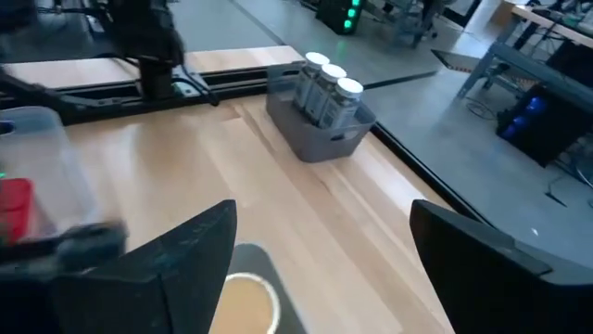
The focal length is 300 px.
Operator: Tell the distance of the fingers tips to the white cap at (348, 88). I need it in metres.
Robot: 0.439
